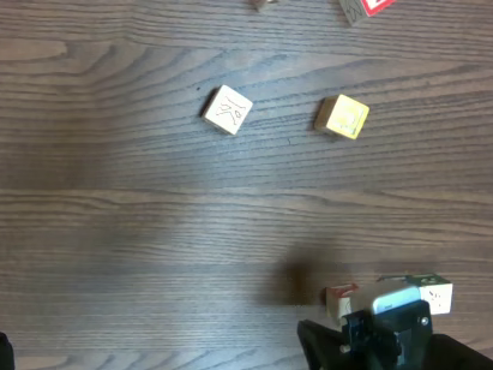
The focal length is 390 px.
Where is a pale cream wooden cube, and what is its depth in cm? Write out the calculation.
Location: (227, 112)
Endpoints: (217, 126), (238, 92)
Size in the image = √((238 − 217)² + (126 − 92)²) = 40 px
Physical size ≈ 3.2 cm
Distance = focal length × physical size / size in the image = 390 × 3.2 / 40 = 31.2 cm
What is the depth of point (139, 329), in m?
0.377
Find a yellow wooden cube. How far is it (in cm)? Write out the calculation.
Location: (342, 118)
Endpoints: (320, 108), (363, 125)
Size in the image = √((363 − 320)² + (125 − 108)²) = 46 px
Physical size ≈ 3.9 cm
Distance = focal length × physical size / size in the image = 390 × 3.9 / 46 = 33.1 cm
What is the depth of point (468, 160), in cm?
38.1
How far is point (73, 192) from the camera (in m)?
0.343
